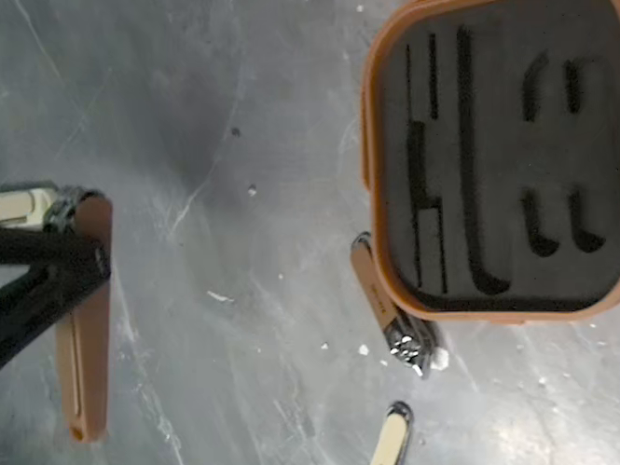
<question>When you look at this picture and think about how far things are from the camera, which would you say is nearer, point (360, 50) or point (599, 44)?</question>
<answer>point (599, 44)</answer>
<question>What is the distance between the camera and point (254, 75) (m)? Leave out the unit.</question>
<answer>0.31</answer>
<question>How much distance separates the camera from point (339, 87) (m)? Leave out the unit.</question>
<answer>0.28</answer>
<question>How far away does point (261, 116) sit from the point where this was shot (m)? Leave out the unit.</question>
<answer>0.31</answer>
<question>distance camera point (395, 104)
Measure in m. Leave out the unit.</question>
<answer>0.24</answer>
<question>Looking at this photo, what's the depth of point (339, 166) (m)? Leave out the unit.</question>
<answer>0.28</answer>
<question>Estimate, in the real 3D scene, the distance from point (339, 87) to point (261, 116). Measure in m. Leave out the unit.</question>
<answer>0.05</answer>
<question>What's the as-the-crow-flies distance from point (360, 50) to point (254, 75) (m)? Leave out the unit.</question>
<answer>0.06</answer>
